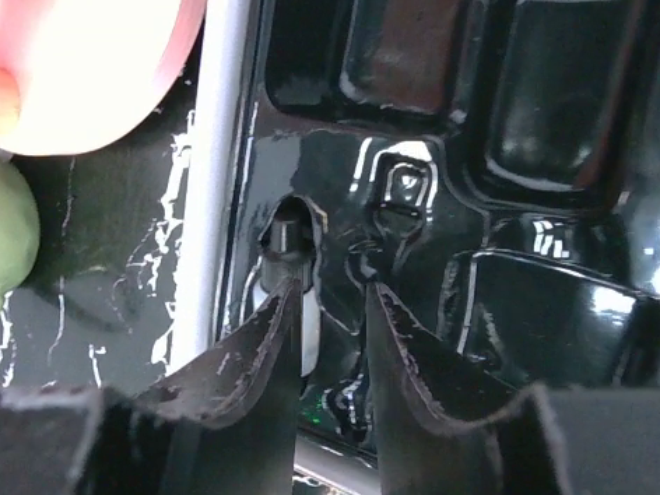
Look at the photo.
The picture puts the small white bottle at pixel (311,333) at a depth of 0.17m.
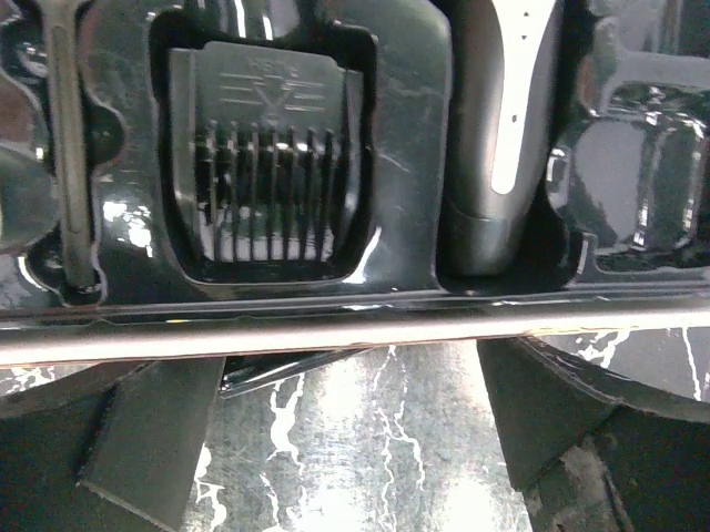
The picture puts the black comb attachment at pixel (273,183) at a depth of 0.11m.
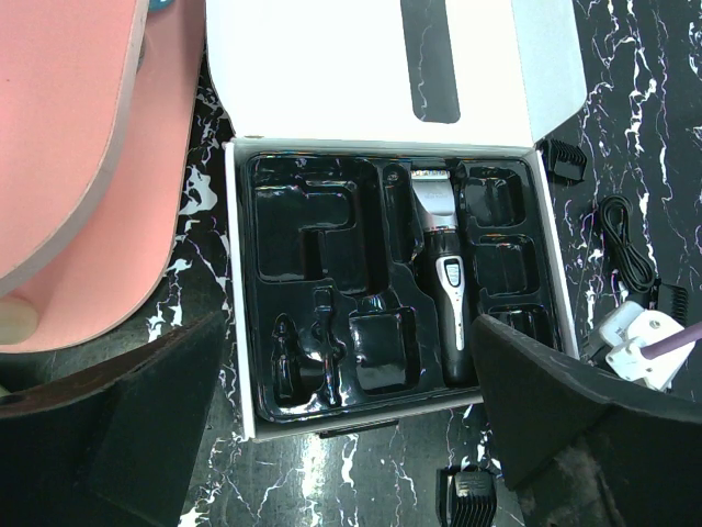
The picture puts the clipper at pixel (450,318) at a depth of 0.34m.
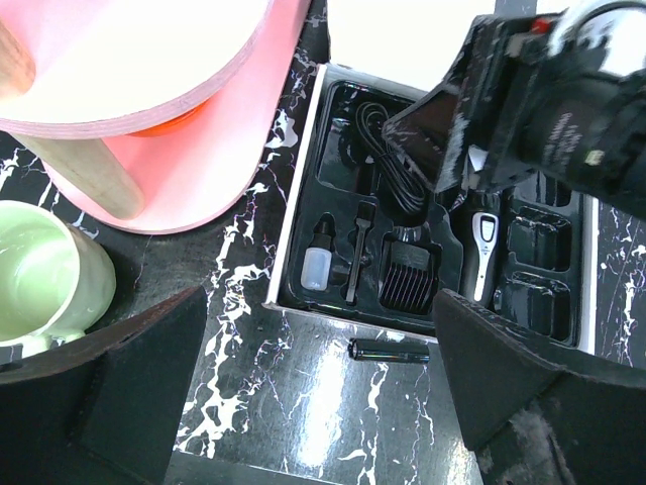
The picture puts the battery-like cylinder at pixel (389,350) at a depth of 0.34m.
